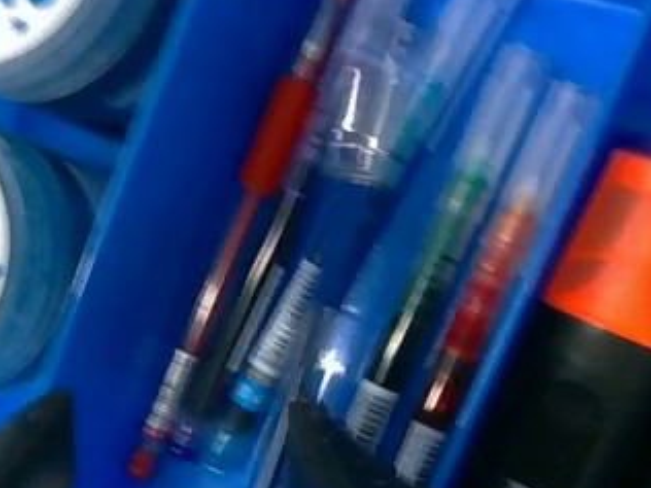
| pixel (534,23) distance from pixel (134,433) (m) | 0.14 |
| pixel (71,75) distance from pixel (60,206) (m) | 0.03 |
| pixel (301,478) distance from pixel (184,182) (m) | 0.09 |
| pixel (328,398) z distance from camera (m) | 0.20 |
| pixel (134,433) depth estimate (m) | 0.21 |
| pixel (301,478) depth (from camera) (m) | 0.12 |
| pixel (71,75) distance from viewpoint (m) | 0.17 |
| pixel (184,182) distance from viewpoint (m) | 0.19 |
